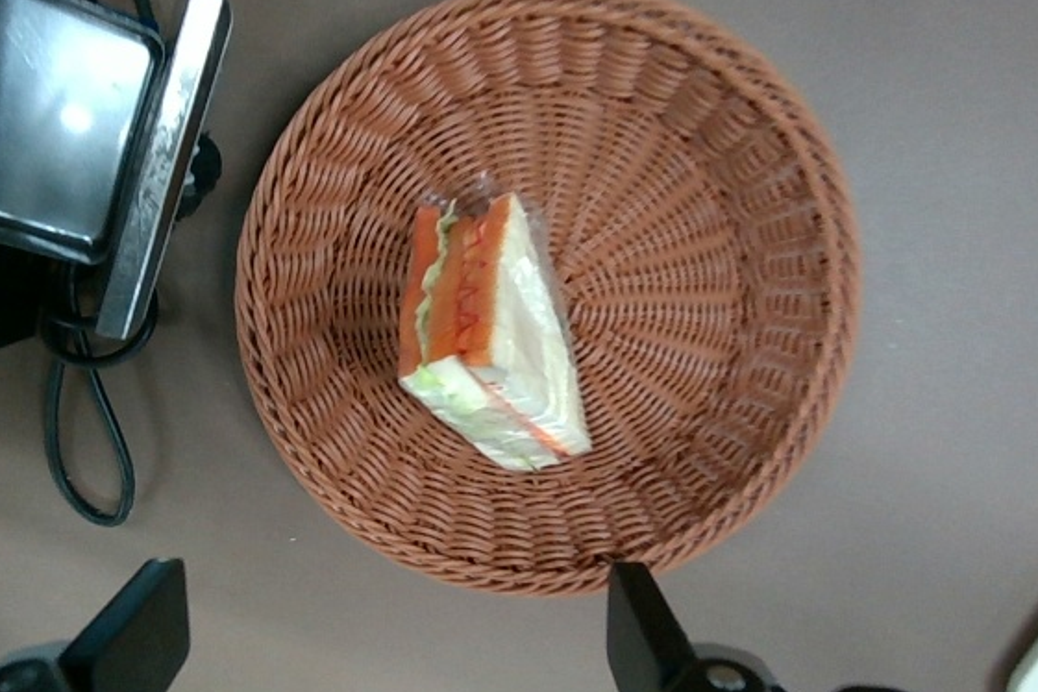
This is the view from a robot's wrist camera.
1. Starting at the basket weave at x=679, y=174 in the picture, which direction, left or right, leads horizontally to the sandwich at x=485, y=361?
Left
2. With pixel x increasing to the right, is the image centre's x minus the basket weave at x=679, y=174's x-coordinate positive or negative?
Negative
3. If the sandwich at x=485, y=361 were used as a stand-in for the size of the basket weave at x=679, y=174, would that overestimate or underestimate the size of the basket weave at x=679, y=174?
Underestimate
4. Suppose the right arm holds the sandwich at x=485, y=361 and the left arm holds the basket weave at x=679, y=174, each across its width. Which arm has its fingers farther apart, right arm or left arm?
Left arm
